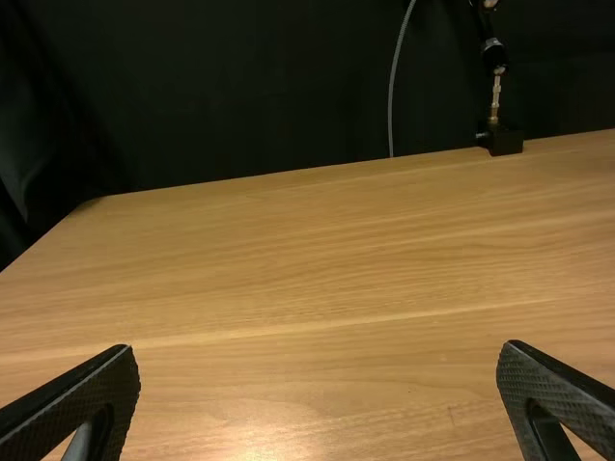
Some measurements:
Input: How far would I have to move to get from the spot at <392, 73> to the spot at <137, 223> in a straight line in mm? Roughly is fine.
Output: roughly 432 mm
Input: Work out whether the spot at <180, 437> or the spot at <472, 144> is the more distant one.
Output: The spot at <472, 144> lies farther out.
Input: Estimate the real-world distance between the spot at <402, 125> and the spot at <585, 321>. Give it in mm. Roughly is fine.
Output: The distance is about 462 mm.
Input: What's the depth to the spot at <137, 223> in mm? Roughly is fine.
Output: The depth is 530 mm.
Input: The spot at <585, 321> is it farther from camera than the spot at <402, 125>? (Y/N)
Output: N
